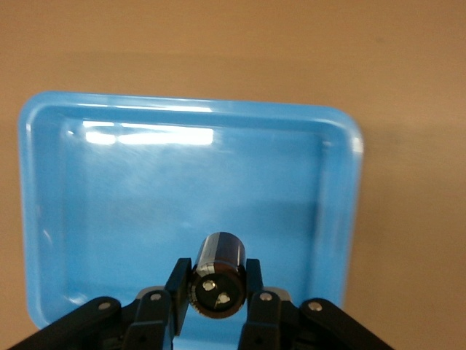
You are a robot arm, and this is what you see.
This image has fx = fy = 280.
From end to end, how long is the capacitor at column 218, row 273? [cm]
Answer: 4.7 centimeters.
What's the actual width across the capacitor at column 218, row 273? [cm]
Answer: 2.6 centimeters.
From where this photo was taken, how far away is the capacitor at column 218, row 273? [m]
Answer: 0.136 meters.
